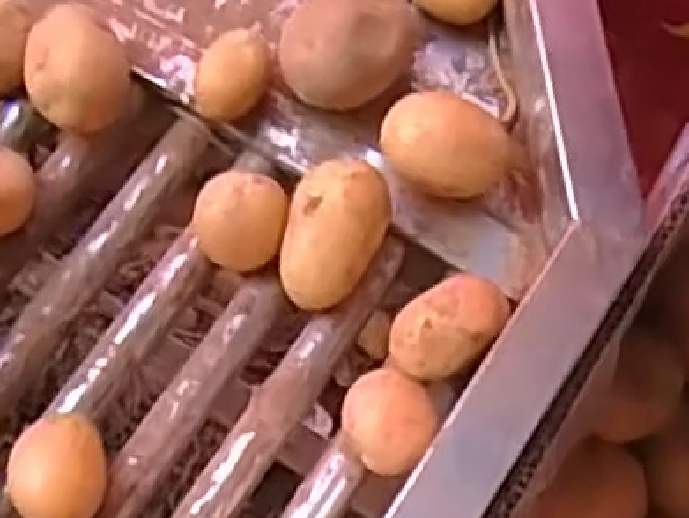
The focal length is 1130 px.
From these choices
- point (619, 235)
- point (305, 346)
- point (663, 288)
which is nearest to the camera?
point (619, 235)

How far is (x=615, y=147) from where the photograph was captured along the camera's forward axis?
383 mm

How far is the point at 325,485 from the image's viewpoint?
398 millimetres

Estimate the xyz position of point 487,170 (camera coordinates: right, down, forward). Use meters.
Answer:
(0.052, -0.032, 0.409)

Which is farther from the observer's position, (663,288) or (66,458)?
(663,288)

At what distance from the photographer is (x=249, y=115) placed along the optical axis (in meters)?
0.448

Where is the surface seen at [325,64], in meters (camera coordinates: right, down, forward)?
(-0.007, -0.072, 0.420)

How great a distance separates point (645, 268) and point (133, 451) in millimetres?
190

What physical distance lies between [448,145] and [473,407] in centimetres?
10.2

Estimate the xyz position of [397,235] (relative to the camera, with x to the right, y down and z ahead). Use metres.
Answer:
(0.020, -0.009, 0.434)

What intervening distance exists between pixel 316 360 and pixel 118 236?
9.1 centimetres

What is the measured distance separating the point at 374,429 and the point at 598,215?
0.104 m

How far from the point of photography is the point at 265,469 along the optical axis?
0.404m

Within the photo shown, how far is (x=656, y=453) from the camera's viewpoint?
0.480m

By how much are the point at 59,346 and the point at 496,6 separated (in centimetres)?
21.5

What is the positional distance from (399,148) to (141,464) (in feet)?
0.480

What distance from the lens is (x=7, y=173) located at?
41.7cm

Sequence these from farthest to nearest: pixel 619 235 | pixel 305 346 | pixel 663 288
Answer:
pixel 663 288 → pixel 305 346 → pixel 619 235

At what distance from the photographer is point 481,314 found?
38.2 cm

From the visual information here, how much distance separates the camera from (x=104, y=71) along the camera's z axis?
0.428 metres

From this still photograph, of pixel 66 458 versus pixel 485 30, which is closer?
pixel 66 458

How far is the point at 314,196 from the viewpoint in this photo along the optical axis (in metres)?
0.402
